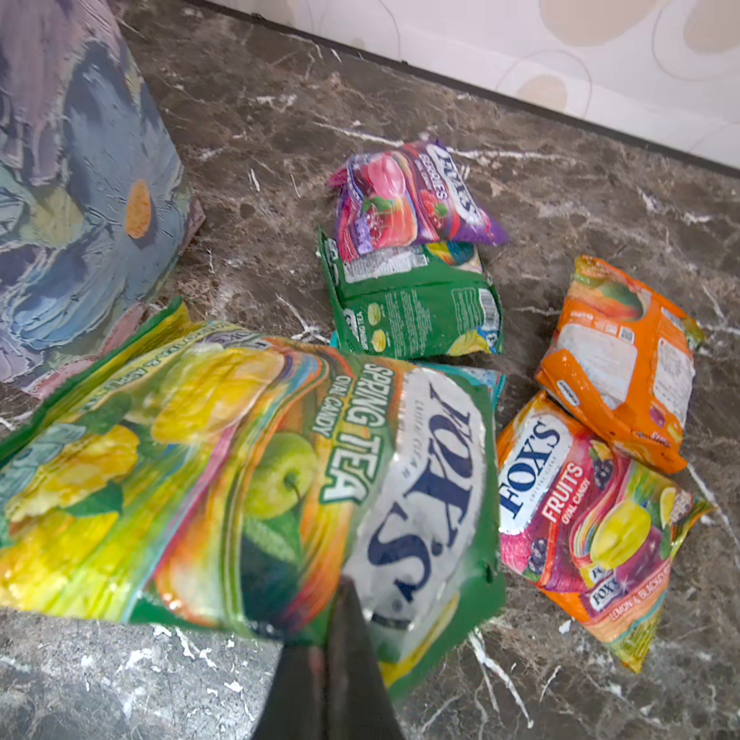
> To avoid crossing, the arm entering from the image's left edge should take which object, the orange plastic packet at column 618, row 363 or the pink-purple packet marked BERRIES at column 408, row 201?
the pink-purple packet marked BERRIES
> To move the view from the pink-purple packet marked BERRIES at column 408, row 201 over to the orange plastic packet at column 618, row 363, should the frame pan right or left?
right
> In pixel coordinates with the origin at the top-left and y increasing downward, which has the smaller y value: the pink-purple packet marked BERRIES at column 408, row 201 or the orange plastic packet at column 618, row 363?
the pink-purple packet marked BERRIES
